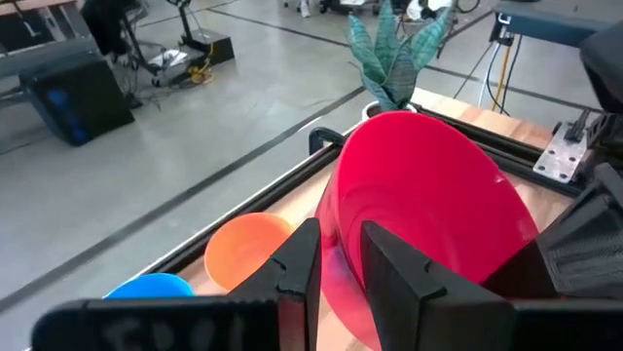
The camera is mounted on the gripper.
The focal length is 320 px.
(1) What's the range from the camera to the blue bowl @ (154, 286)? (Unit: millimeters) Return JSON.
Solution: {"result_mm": 367}
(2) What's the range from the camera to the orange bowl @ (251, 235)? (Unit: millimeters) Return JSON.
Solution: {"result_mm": 439}
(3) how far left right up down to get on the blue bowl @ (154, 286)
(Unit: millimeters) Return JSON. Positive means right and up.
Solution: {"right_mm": -199, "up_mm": -189}
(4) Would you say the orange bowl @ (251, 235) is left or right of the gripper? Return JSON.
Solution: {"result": "left"}
